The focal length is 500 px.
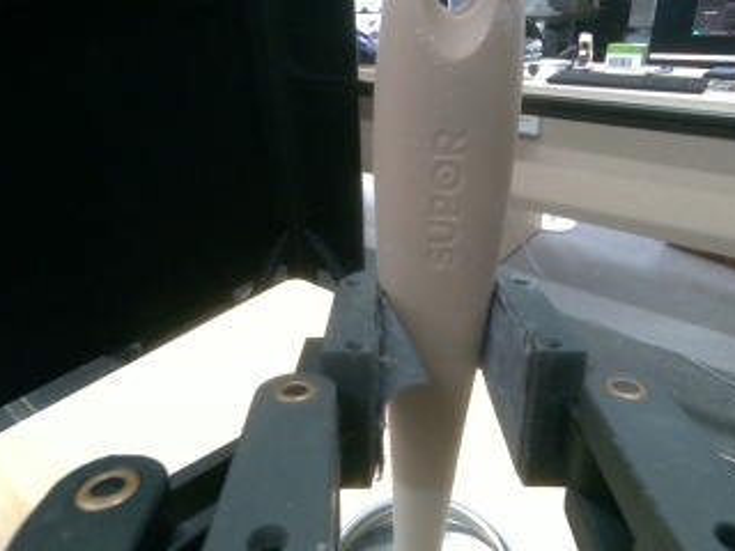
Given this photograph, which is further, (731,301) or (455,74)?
(731,301)

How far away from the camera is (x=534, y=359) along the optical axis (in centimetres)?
7.3

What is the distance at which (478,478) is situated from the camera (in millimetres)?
416

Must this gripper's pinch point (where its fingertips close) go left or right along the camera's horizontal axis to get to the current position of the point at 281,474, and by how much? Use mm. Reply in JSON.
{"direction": "left", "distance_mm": 23}

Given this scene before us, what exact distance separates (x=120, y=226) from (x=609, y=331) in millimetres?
1499

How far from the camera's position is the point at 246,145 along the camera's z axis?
1.395m

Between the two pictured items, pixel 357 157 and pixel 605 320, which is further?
pixel 605 320

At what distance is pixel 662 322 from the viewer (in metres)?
1.658

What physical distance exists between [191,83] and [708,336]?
171.8 centimetres

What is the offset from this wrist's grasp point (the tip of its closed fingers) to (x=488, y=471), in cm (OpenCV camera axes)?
(9.0, 16.1, 30.8)

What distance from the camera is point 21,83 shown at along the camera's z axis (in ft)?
3.226

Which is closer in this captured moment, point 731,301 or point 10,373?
point 10,373

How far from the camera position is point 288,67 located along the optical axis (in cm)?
132.1

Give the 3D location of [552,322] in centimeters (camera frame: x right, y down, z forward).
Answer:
(3.0, 0.8, 7.9)

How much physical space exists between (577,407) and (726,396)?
166.3 centimetres

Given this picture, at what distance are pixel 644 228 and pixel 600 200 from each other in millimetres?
151

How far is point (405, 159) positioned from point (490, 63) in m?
0.019

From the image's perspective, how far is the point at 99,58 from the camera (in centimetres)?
106.3

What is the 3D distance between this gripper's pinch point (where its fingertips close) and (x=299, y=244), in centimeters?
152.7

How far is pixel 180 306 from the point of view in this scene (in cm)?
143.7

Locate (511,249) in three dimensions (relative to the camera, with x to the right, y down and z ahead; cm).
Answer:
(60.6, -11.1, 207.7)

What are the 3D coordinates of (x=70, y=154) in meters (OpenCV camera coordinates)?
(-0.635, -0.258, 1.088)

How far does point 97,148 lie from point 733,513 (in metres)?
1.283

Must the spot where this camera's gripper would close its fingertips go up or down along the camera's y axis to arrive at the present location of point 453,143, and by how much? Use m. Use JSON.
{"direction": "up", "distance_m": 0.027}

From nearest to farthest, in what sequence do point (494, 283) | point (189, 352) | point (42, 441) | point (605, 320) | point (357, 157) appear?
point (494, 283) → point (42, 441) → point (189, 352) → point (357, 157) → point (605, 320)

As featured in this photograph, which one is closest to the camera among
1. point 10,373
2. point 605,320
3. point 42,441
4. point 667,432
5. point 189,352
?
point 667,432

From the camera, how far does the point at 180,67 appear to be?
118.6 cm
